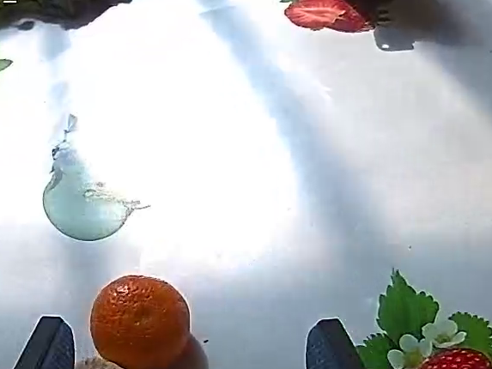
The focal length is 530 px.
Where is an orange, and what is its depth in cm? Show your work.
Pixel: (140, 317)
Opposite edges: (95, 300), (185, 345)
Apparent span = √((185 − 95)² + (345 − 300)²) = 101 px
Physical span ≈ 3.5 cm
Depth = focal length × physical span ÷ apparent span = 530 × 3.5 ÷ 101 = 18.4 cm
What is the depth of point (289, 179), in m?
0.23
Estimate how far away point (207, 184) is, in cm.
24.0
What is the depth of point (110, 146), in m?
0.27
